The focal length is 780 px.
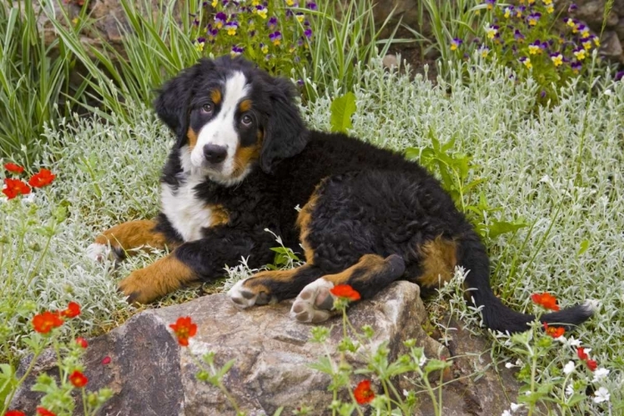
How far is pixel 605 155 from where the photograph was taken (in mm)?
4676

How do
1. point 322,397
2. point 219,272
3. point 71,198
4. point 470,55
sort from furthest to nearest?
point 470,55, point 71,198, point 219,272, point 322,397

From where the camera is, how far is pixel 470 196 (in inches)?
172

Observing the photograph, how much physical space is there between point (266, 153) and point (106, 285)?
98cm

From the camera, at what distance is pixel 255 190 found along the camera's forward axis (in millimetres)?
3832

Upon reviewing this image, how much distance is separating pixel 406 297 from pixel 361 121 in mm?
1789

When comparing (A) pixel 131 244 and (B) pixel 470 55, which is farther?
(B) pixel 470 55

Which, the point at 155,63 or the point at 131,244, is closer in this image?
the point at 131,244

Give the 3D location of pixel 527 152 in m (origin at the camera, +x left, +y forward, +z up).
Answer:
(-1.31, 4.73, 0.34)

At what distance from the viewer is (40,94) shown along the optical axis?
522 cm

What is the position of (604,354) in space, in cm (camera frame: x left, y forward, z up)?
(-130, 347, -65)

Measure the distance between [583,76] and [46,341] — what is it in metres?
4.67

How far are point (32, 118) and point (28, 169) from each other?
44 cm

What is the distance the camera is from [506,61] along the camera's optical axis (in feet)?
18.0

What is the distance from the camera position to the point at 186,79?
387cm

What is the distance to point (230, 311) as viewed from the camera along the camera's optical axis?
11.0 ft

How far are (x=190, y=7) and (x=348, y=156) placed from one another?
2.24 meters

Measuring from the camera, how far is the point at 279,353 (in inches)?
121

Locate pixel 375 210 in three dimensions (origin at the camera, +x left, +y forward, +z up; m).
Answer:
(-0.29, 3.57, -0.01)

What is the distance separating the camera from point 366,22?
5.94m

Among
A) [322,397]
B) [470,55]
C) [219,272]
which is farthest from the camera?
[470,55]

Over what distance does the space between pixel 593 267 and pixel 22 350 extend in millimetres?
2826

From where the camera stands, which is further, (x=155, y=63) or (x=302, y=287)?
(x=155, y=63)
